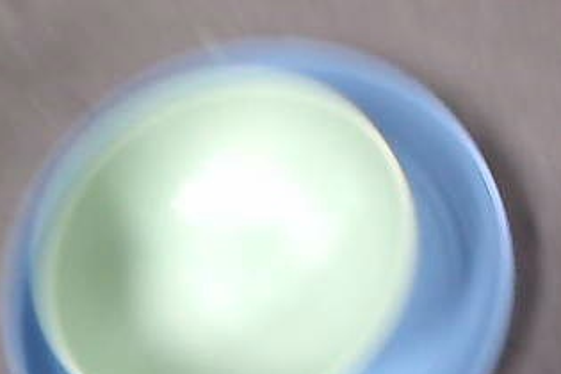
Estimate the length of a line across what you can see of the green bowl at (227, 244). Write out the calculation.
Actual span ≈ 14.3 cm
Opposite edges: (38, 309), (406, 186)
Apparent span = sqrt((406 - 38)^2 + (309 - 186)^2) = 388 px
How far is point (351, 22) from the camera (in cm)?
36.2
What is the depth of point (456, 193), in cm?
31.1
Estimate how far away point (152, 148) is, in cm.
32.8
